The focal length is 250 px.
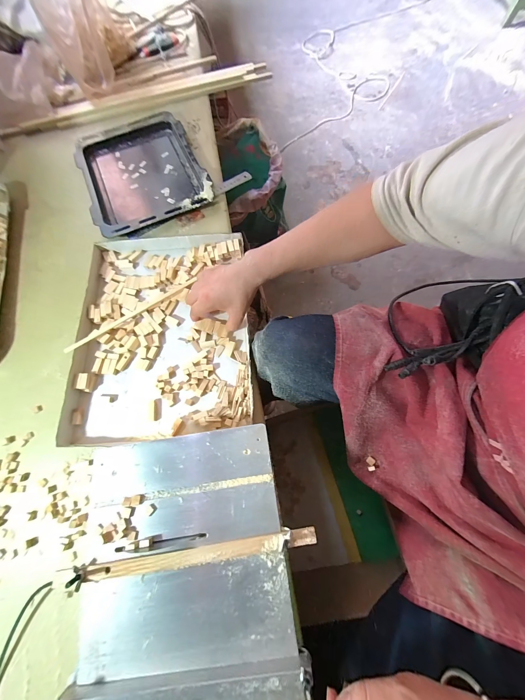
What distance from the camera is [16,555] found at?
14.25 inches

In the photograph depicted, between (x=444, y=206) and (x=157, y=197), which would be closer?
(x=444, y=206)

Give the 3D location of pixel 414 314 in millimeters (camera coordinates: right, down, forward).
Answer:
(234, -55, 386)

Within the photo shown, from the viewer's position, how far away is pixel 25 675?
31.7 centimetres

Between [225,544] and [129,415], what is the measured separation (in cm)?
25.6

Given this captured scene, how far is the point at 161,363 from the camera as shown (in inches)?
18.00

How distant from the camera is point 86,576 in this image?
276 millimetres

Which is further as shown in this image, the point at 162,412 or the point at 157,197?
the point at 157,197

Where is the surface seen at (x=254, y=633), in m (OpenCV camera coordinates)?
(-0.008, 0.291, 0.257)

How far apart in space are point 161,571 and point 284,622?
141 mm

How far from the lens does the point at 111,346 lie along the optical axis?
465 mm

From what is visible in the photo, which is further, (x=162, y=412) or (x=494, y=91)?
(x=494, y=91)

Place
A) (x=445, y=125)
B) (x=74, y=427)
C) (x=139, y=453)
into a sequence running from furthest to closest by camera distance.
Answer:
(x=445, y=125)
(x=74, y=427)
(x=139, y=453)

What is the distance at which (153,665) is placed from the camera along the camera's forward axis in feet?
0.819

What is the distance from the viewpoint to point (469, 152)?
219mm

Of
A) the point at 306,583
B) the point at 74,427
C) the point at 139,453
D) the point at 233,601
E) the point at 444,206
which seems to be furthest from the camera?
the point at 306,583

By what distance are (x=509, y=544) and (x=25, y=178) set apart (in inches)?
45.19

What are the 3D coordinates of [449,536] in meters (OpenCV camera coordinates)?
(0.234, 0.235, 0.315)

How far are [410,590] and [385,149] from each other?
2061mm

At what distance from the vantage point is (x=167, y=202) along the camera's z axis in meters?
0.584

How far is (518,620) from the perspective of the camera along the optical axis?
0.267 meters

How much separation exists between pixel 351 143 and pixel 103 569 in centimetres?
214.8

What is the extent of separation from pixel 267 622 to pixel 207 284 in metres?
0.422
